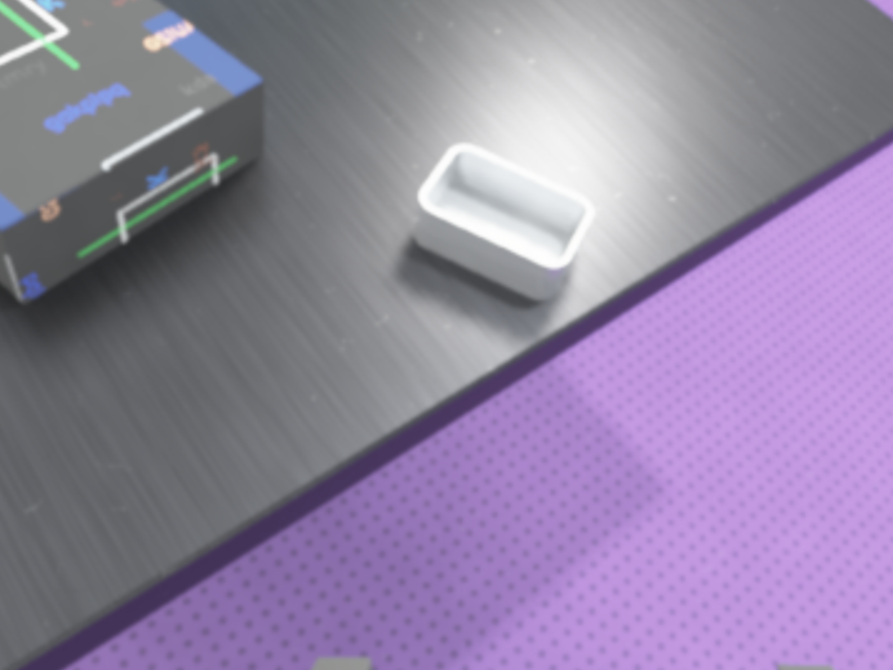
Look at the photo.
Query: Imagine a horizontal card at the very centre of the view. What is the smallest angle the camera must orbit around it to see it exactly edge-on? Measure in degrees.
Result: 56 deg.
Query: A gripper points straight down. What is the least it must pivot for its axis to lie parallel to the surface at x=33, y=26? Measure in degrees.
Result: 90 deg.
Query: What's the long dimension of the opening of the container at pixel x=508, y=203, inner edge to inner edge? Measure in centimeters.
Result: 7.2cm.
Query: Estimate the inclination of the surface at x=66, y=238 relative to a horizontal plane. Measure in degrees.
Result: 90 deg.
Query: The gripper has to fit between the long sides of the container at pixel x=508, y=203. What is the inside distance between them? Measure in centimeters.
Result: 4.4cm.
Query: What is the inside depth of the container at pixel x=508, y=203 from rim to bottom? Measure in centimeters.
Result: 2.5cm.
